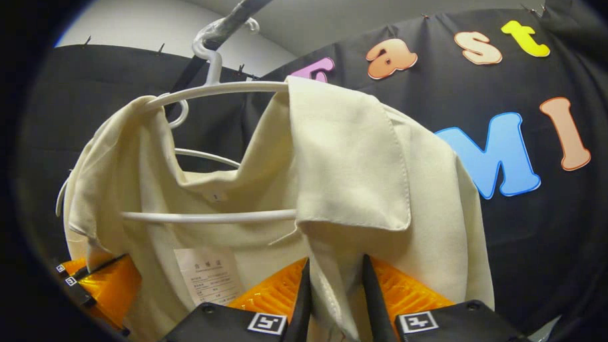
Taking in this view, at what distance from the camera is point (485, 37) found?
0.452 meters

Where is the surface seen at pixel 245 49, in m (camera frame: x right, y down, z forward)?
(-0.690, -1.454, 1.896)

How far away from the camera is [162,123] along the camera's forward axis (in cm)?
13.0

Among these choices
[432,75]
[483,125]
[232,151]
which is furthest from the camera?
[232,151]

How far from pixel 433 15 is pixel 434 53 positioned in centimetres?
32.3

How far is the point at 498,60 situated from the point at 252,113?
4.048 feet

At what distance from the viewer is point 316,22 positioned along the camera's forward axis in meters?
1.787

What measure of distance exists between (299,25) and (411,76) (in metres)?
1.926

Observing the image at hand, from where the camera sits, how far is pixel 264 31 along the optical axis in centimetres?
197.4

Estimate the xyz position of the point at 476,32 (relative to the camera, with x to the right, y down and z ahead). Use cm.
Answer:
(68.6, -67.3, 47.7)

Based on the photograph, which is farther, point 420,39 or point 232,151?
point 232,151

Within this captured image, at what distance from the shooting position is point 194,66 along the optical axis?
187 mm

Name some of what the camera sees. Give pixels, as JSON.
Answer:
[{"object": "hanger", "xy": [208, 216]}, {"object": "white paper label", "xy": [208, 276]}]

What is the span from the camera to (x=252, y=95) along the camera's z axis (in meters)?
1.189

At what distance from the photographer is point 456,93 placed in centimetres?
54.8

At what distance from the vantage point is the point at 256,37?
1965 mm

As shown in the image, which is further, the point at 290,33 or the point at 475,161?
the point at 290,33

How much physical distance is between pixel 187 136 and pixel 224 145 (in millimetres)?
212
